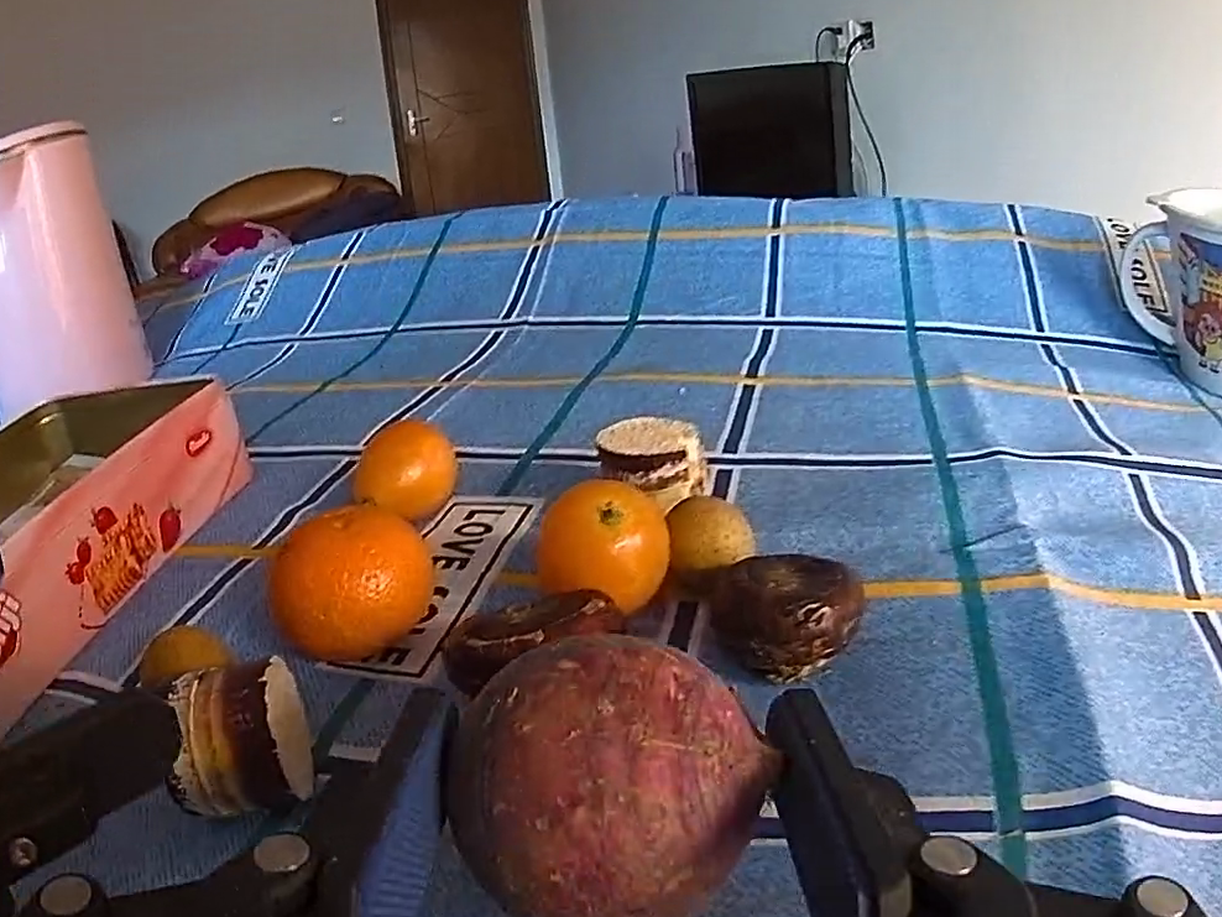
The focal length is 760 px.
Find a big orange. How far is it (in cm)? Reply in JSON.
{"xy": [402, 475], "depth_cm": 25.1}
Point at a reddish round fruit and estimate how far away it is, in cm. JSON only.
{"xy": [609, 777], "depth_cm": 9.1}
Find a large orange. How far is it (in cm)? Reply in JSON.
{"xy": [354, 571], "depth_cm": 18.8}
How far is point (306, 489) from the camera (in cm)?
29.3
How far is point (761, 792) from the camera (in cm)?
9.7
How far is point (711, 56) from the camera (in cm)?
214.9
